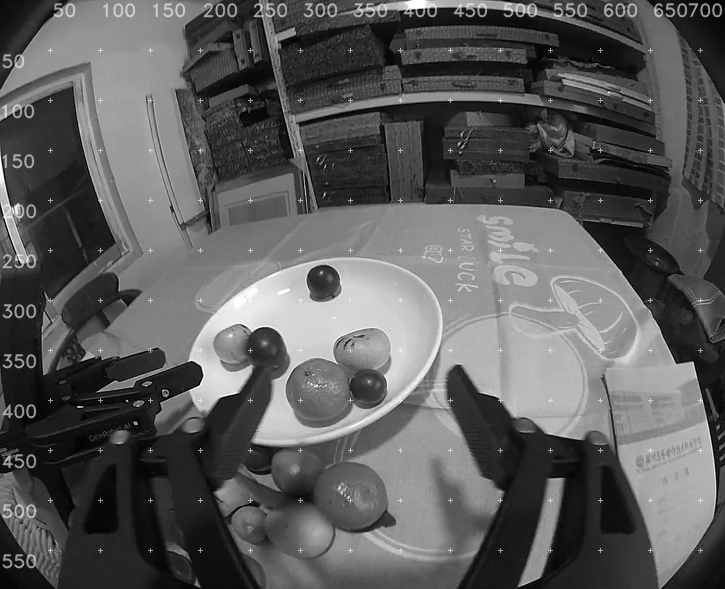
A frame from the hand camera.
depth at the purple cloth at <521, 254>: 14.5 inches
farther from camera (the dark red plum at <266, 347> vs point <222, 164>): point <222, 164>
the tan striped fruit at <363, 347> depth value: 8.5 inches
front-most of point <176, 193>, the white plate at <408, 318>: the white plate at <408, 318>
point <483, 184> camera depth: 42.2 inches
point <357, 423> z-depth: 6.4 inches
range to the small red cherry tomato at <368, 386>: 7.7 inches
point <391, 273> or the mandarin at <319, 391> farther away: point <391, 273>
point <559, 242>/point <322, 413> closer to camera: point <322, 413>
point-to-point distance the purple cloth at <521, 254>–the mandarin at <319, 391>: 14.1 inches
